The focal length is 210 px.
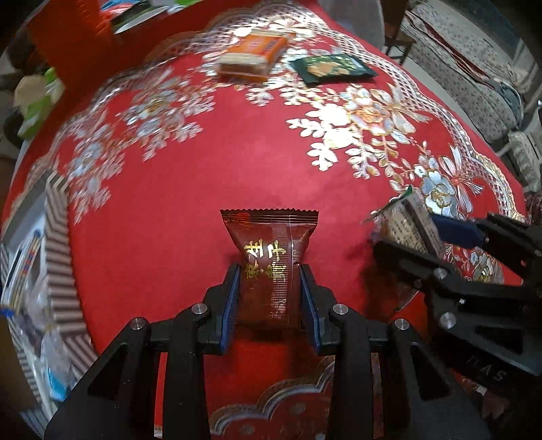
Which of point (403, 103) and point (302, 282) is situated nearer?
point (302, 282)

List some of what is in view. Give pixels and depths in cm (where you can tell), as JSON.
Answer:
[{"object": "red tabletop", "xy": [203, 162], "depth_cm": 16.2}, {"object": "dark red snack packet", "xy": [271, 261], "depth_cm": 10.6}, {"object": "striped box", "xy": [57, 257]}]

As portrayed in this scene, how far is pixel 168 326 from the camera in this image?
0.225 feet

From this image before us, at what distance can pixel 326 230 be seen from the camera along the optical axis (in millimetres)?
146

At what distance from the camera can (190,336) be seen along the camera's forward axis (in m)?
0.06

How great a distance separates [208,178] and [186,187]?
0.064 ft

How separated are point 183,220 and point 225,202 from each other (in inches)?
1.39

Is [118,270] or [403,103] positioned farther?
[403,103]

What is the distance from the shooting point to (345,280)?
0.14m

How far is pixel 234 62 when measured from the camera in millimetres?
171

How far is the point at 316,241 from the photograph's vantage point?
144 millimetres

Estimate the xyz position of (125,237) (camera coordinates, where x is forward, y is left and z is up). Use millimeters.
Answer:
(147, 122, -14)

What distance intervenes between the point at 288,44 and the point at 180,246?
0.28 metres

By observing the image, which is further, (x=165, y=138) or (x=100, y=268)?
(x=165, y=138)

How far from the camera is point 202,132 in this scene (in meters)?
0.17

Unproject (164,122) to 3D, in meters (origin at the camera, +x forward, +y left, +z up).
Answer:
(0.178, 0.108, 0.102)

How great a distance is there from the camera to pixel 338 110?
6.92 inches

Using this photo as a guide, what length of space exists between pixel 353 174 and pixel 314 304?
0.12 metres
